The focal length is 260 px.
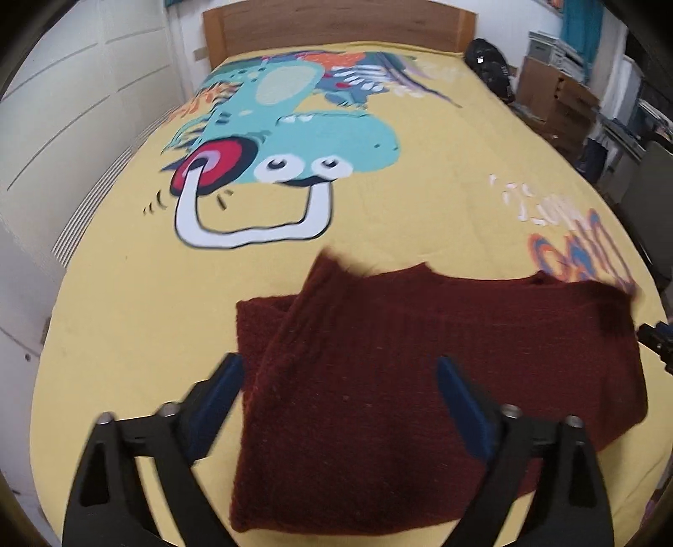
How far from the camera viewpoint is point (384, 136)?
1.537 feet

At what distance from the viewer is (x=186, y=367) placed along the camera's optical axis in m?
0.225

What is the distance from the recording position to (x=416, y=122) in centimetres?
52.5

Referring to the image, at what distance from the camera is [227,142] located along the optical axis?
0.469 m

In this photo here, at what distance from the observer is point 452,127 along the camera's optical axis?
0.526m

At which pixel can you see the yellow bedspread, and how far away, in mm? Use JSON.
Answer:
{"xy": [127, 320], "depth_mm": 250}

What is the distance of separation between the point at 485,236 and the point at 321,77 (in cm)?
89.5

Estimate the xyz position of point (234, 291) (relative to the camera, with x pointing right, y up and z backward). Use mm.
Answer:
(-117, -9, -273)

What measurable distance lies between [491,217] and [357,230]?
0.699 ft

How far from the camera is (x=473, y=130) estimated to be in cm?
53.7

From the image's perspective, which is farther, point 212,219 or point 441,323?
point 212,219

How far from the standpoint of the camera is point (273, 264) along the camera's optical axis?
0.292 metres

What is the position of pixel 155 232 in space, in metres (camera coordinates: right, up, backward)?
(-0.292, 0.081, -0.330)

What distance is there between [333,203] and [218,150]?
1.054ft

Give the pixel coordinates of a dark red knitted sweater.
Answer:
(419, 370)

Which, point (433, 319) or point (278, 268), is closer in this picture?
point (433, 319)

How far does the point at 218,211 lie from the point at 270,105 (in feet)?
1.572

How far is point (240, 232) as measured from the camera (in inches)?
12.57

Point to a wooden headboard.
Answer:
(336, 25)
